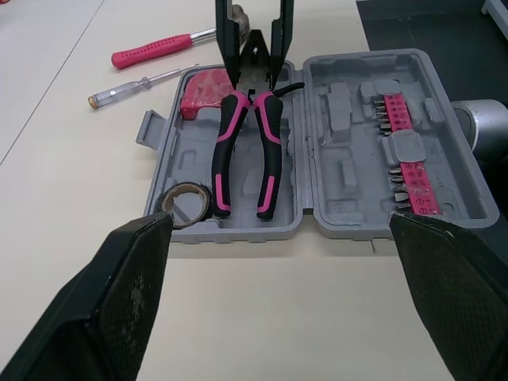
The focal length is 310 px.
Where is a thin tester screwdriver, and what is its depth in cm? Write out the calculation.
Location: (119, 93)
Opposite edges: (90, 103), (197, 64)
Size in pixels = sqrt((197 - 90)^2 + (103 - 64)^2) = 114 px
True size ≈ 13.1 cm
Distance = focal length * true size / size in pixels = 310 * 13.1 / 114 = 35.6 cm
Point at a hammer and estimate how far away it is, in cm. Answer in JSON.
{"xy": [155, 49], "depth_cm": 38.3}
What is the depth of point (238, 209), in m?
0.245
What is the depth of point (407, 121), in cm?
25.5
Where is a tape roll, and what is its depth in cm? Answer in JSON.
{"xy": [167, 204], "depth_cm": 24.5}
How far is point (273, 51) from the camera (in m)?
0.236
